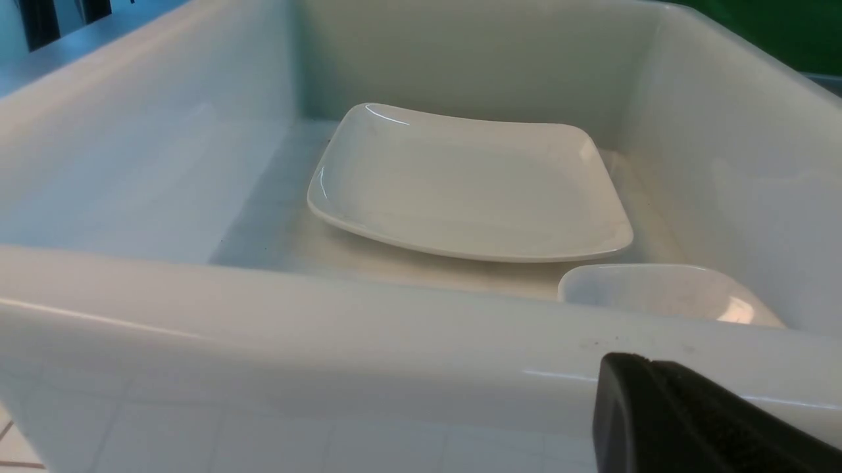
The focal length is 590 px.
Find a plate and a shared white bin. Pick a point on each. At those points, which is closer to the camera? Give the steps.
Plate: at (475, 189), depth ≈ 46.9 cm
Shared white bin: at (285, 353), depth ≈ 11.9 cm
Comparison: 11.9 < 46.9
Closer: shared white bin
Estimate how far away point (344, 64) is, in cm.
54.5
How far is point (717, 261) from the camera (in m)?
0.384
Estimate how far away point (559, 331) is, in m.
0.124
